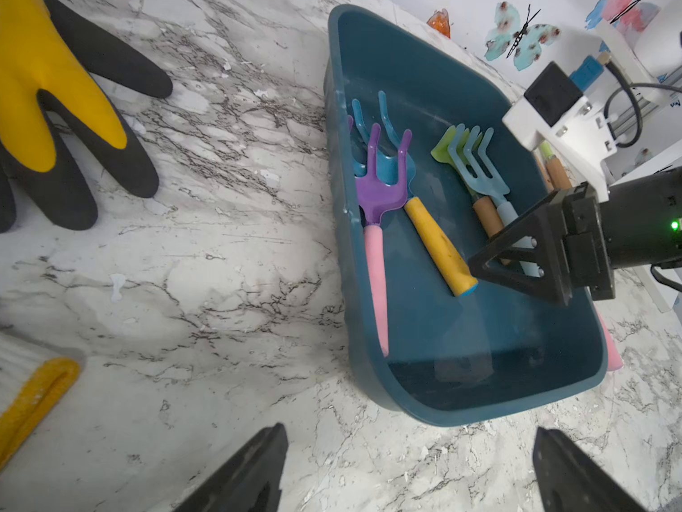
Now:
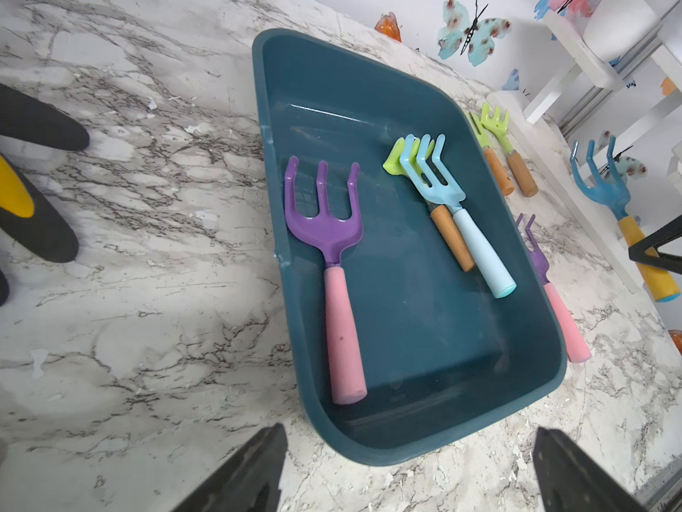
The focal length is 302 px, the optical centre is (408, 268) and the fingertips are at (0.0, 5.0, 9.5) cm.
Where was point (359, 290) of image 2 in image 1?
[397, 264]
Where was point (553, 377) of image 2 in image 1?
[591, 375]
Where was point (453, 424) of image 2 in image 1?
[488, 403]
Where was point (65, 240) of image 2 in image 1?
[148, 177]
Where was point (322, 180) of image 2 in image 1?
[373, 144]
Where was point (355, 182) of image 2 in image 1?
[405, 151]
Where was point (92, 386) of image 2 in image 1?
[162, 315]
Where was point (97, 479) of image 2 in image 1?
[163, 403]
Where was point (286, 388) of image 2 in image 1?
[334, 348]
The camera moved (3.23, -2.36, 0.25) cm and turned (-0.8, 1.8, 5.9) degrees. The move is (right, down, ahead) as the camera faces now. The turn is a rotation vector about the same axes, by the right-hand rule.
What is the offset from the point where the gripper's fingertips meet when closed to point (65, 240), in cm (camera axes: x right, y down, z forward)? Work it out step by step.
Match in image 1: (148, 177)
Lens distortion: small
With the camera's turn undone = (148, 177) rotated by (0.8, -1.8, -5.9) degrees = (121, 198)
Disparity in x = 121 - 65 = 56 px
Pixels from centre = 121 - 408 = -287 px
Depth = (focal length * move right - pixels from centre * move ahead) / disparity = (302 * 3.23 - (-287) * 0.25) / 56 = (975.46 - (-71.75)) / 56 = 1047.21 / 56 = 18.7 cm
Right of the camera ≈ -21.4 cm
Down from the camera ≈ -1.7 cm
From the fingertips = (right, down, depth) - fingertips = (-21.4, -1.7, 18.7) - (0.0, 5.0, 9.5) = (-21.4, -6.7, 9.2) cm
If I closed now, would that point be between the fingertips? no
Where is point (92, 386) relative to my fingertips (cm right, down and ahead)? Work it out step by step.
Match in image 1: (162, 315)
Lens distortion: small
With the camera's turn undone = (162, 315) rotated by (0.8, -1.8, -5.9) degrees = (153, 338)
Disparity in x = 153 - 92 = 61 px
Pixels from centre = 153 - 408 = -255 px
Depth = (focal length * move right - pixels from centre * move ahead) / disparity = (302 * 3.23 - (-255) * 0.25) / 61 = (975.46 - (-63.75)) / 61 = 1039.21 / 61 = 17.0 cm
Right of the camera ≈ -17.9 cm
Down from the camera ≈ 6.2 cm
From the fingertips = (right, down, depth) - fingertips = (-17.9, 6.2, 17.0) - (0.0, 5.0, 9.5) = (-17.9, 1.2, 7.5) cm
If I closed now, would that point be between the fingertips? no
